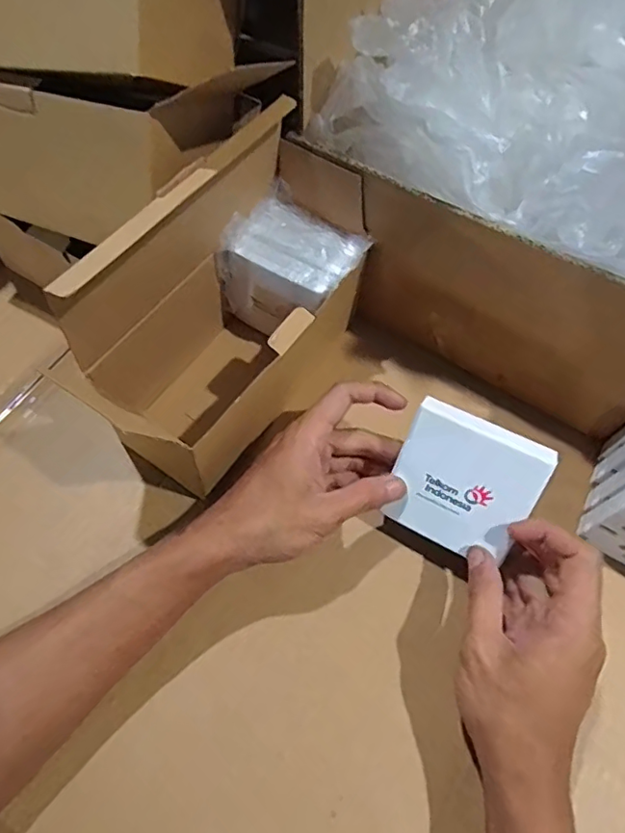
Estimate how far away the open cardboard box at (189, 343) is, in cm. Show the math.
Opposite edges: (89, 407), (357, 174)
True span ≈ 25.1 cm
Apparent span = √((357 − 89)² + (407 − 174)²) = 355 px
Focal length ≈ 540 px
Distance = focal length × true span ÷ apparent span = 540 × 25.1 ÷ 355 = 38.2 cm
